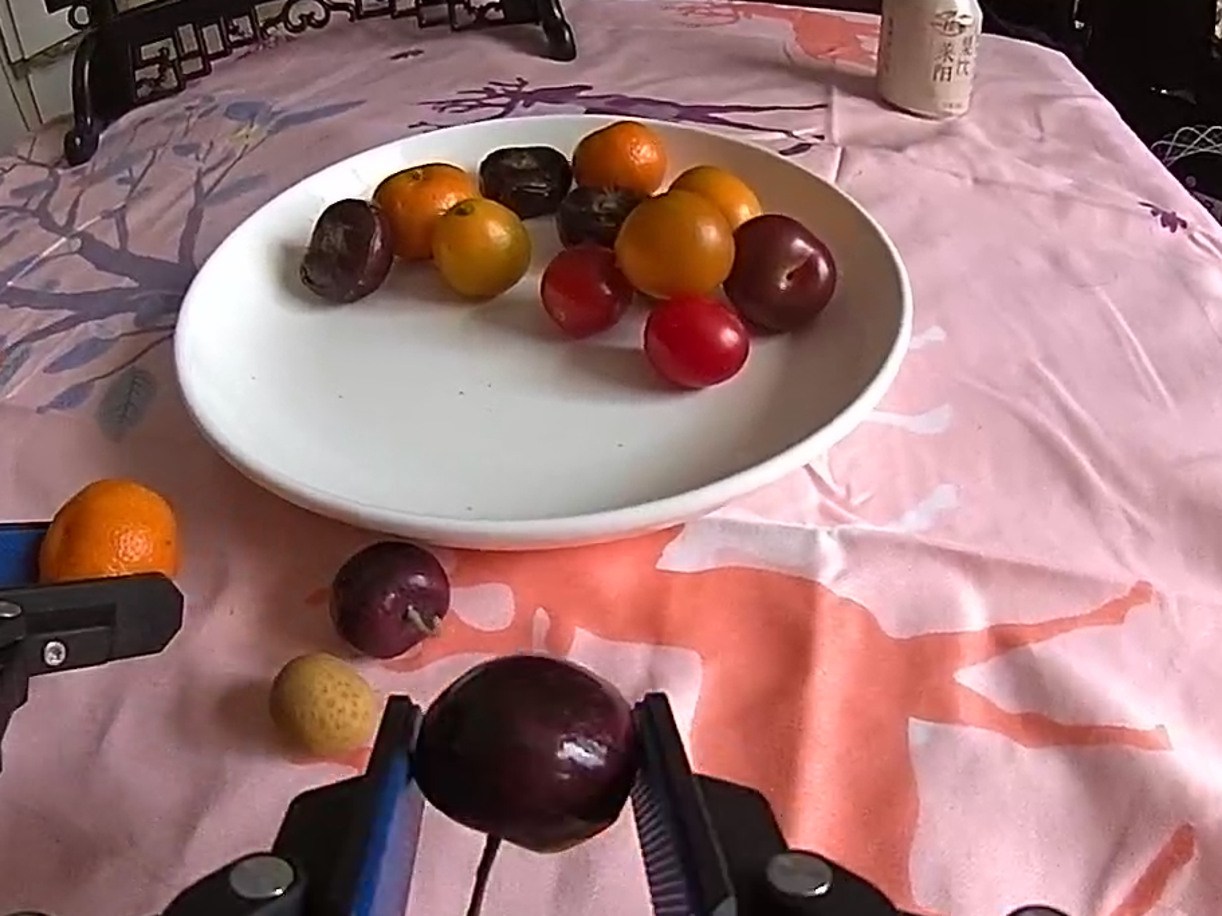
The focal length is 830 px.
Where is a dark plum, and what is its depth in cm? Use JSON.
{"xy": [392, 589], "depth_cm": 19.8}
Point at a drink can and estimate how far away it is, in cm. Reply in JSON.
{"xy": [928, 15], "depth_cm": 38.5}
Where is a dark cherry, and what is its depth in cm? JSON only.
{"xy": [346, 263], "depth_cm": 29.5}
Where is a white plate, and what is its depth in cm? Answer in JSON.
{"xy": [428, 415], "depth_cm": 26.3}
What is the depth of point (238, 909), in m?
0.070
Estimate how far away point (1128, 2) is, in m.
1.621
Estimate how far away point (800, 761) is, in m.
0.180
